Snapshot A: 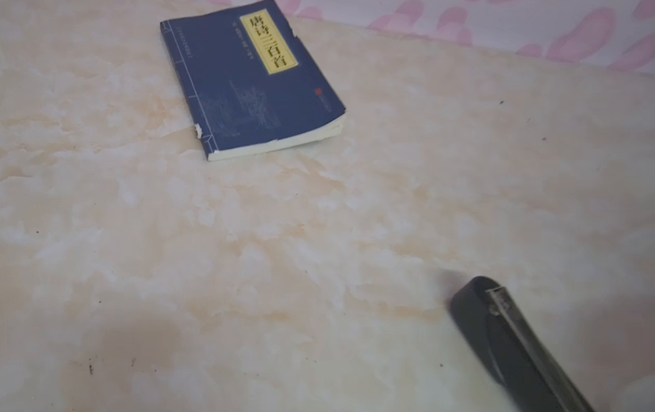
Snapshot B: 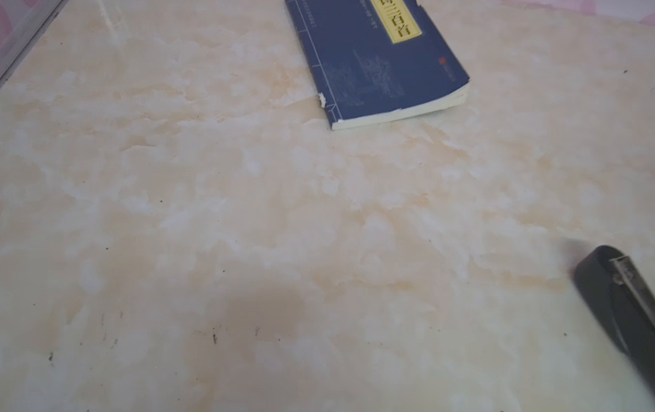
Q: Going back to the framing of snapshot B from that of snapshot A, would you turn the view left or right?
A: left
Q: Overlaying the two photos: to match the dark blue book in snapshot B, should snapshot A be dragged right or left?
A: right
